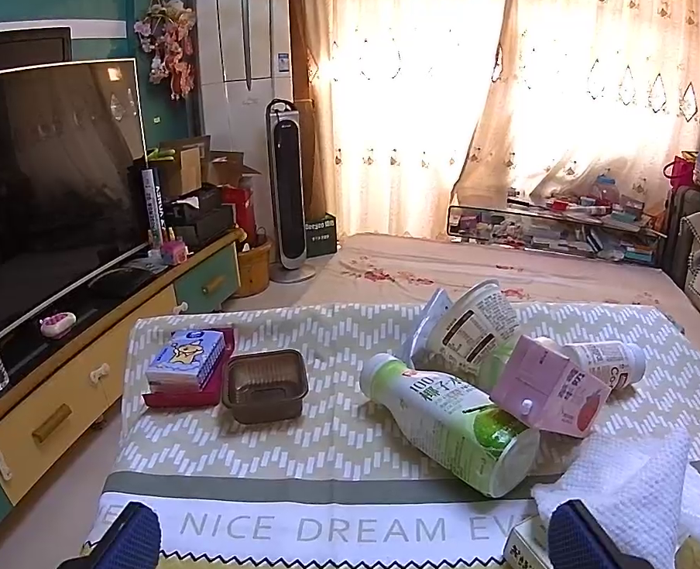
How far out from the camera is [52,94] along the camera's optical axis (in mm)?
1369

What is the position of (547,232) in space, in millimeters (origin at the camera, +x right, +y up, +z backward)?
(1082, 321, -2486)

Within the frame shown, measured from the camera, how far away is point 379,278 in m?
2.087

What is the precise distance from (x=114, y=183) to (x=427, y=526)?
1.910 meters

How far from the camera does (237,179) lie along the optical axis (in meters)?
2.325

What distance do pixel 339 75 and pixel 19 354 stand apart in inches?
91.43

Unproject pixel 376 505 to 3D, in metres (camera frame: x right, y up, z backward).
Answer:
(0.018, -0.144, -0.288)

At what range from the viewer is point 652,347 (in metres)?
0.452

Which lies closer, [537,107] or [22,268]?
[22,268]

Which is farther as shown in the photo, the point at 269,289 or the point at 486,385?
the point at 269,289

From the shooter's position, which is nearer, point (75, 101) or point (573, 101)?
point (75, 101)

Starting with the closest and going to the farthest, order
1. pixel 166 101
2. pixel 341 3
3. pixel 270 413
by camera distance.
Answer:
pixel 270 413
pixel 166 101
pixel 341 3

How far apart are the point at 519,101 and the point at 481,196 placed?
647mm

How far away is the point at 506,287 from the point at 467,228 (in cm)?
76.6

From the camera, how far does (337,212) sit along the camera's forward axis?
9.905ft

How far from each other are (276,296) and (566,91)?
2.042 metres

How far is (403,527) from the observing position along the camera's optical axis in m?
0.270

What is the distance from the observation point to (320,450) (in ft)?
1.116

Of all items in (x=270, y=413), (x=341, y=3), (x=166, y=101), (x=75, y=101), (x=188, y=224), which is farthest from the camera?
(x=341, y=3)

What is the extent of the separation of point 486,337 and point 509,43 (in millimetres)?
2651

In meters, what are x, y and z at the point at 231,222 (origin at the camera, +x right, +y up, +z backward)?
(-0.569, 0.312, -2.257)

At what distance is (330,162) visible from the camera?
291.7 centimetres

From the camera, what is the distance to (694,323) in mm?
1651
